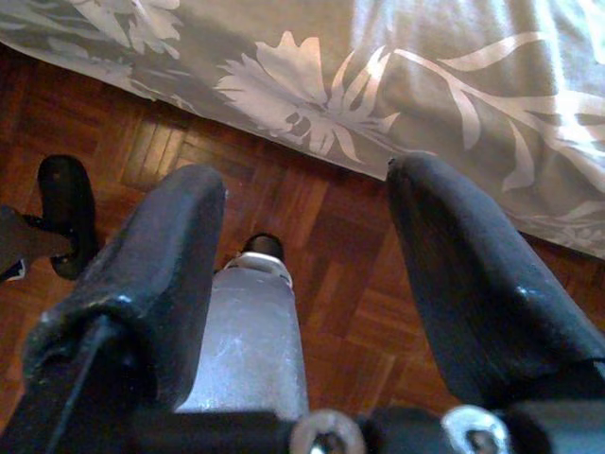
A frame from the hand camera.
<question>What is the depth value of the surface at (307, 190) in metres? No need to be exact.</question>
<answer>0.65 m</answer>
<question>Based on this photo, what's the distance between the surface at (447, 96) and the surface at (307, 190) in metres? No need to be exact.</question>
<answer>0.40 m</answer>
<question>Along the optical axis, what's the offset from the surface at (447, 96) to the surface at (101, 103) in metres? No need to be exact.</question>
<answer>0.35 m</answer>
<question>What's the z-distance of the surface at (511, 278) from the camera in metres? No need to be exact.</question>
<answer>0.06 m</answer>
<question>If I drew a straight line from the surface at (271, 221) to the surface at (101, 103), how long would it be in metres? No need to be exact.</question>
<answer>0.33 m</answer>
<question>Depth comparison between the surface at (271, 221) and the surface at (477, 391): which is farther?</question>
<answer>the surface at (271, 221)</answer>
